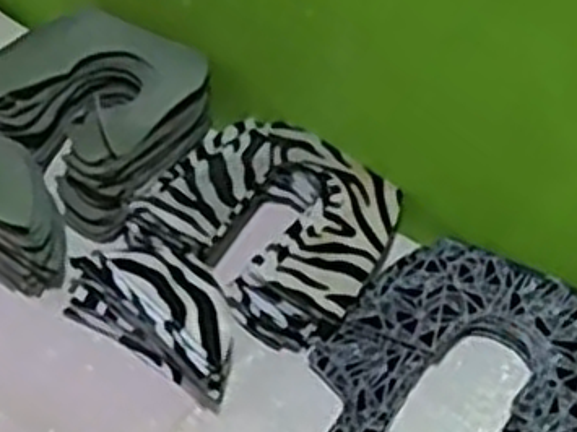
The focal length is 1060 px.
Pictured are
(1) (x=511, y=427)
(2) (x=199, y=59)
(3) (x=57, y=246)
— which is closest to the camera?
(1) (x=511, y=427)

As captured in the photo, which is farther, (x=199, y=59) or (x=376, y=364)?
(x=199, y=59)

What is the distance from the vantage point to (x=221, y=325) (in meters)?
0.658

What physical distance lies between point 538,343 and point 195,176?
0.260m

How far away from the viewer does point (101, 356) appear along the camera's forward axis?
0.696 meters

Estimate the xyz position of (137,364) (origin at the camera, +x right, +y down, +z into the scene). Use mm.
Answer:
(-98, 97, 691)

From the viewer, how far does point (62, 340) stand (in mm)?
707

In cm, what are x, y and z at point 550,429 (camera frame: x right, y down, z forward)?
(15.8, 12.9, 63.6)

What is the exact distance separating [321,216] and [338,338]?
0.091 m

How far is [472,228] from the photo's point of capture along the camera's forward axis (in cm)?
74.7

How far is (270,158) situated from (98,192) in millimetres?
124

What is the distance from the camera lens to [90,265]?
0.696m

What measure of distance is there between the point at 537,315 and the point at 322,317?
0.461 feet

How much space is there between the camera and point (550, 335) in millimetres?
680

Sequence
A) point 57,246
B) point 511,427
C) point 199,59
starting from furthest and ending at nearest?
point 199,59, point 57,246, point 511,427

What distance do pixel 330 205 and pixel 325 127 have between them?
0.070 meters

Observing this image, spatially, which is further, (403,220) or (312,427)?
(403,220)

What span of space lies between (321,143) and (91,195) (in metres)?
0.167

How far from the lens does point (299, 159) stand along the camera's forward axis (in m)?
0.762

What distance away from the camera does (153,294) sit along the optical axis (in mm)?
669

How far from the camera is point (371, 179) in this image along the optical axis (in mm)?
746

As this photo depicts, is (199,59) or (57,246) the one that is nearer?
(57,246)

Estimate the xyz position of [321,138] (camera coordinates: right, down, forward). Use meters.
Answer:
(0.024, -0.057, 0.779)
